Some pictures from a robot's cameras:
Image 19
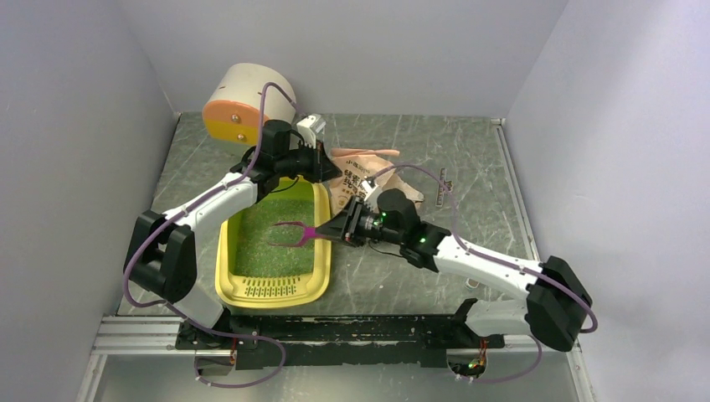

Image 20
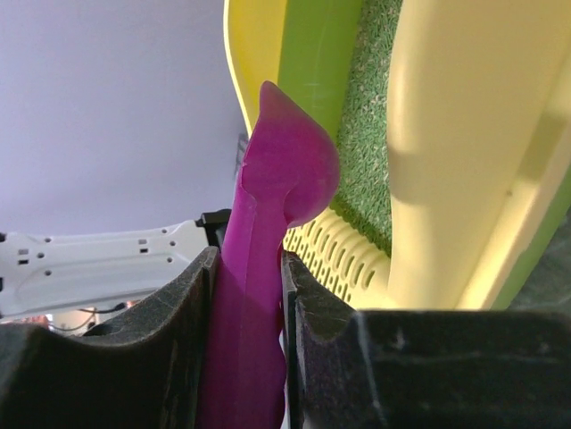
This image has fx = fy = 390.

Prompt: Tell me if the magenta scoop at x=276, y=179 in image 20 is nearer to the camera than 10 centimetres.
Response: No.

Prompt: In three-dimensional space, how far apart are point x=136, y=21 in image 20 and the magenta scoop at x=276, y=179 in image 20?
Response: Roughly 51.8 centimetres in a straight line.

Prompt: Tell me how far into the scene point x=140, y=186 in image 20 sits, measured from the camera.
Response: Maybe 68.0 centimetres.

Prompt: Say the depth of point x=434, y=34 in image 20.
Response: I'd say 13.2 centimetres.

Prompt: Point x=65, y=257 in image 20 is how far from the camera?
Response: 34.6 centimetres or so.

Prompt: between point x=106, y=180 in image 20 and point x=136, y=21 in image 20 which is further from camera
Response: Point x=106, y=180 in image 20 lies farther out.

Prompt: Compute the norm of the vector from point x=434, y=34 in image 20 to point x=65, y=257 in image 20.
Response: They're about 34.7 centimetres apart.

